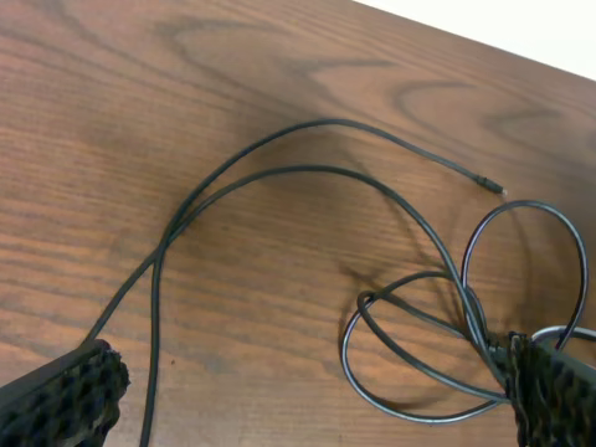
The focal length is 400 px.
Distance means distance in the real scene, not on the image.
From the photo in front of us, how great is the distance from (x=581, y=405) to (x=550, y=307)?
0.322 meters

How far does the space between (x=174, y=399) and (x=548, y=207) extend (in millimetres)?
350

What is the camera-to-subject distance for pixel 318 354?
27.7 centimetres

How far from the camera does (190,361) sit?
0.841ft

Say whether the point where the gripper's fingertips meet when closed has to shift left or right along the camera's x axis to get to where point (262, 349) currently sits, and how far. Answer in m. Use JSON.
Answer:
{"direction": "left", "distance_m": 0.028}

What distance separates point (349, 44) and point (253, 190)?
17.9cm

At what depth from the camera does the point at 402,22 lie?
403mm

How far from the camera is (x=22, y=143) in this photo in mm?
274

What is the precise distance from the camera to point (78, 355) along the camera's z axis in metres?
0.084

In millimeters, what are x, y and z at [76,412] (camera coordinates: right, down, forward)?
(-43, 37, 80)

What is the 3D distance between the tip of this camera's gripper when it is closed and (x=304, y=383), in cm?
18.9

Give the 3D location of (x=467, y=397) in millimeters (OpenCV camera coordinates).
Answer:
(127, 131, 294)

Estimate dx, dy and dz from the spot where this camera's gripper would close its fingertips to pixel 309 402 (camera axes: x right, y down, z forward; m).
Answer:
(0.003, 0.085, 0.171)

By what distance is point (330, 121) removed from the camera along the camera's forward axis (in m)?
0.340

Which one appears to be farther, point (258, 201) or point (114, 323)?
point (258, 201)

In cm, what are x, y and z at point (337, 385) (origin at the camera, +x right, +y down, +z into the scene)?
(2.7, 11.1, 27.4)

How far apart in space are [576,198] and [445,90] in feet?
0.567

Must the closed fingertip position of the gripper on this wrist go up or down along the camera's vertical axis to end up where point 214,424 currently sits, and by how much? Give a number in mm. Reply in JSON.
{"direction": "down", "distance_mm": 89}

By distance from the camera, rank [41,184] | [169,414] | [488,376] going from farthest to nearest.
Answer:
1. [488,376]
2. [41,184]
3. [169,414]

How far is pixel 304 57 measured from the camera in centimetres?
35.6

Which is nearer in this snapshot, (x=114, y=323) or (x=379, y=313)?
(x=114, y=323)

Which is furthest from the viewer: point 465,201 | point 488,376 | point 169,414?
point 465,201

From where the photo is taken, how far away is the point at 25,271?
9.85 inches

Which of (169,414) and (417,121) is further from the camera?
(417,121)

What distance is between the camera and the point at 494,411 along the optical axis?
0.296 metres

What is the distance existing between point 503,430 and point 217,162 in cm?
29.4

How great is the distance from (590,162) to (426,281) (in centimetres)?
25.7
